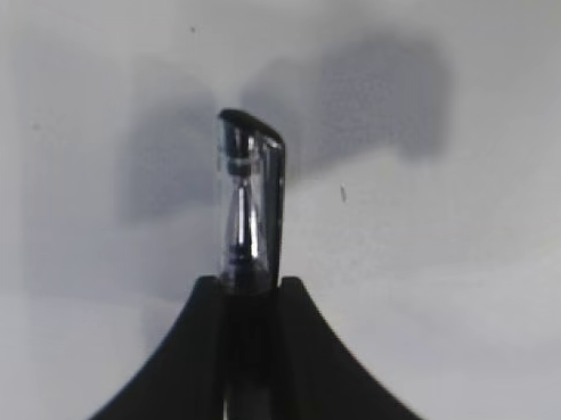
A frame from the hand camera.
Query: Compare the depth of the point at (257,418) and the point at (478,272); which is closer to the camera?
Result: point at (257,418)
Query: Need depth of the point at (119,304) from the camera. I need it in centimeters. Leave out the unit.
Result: 13.2
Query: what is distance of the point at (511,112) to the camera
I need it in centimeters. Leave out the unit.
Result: 13.1
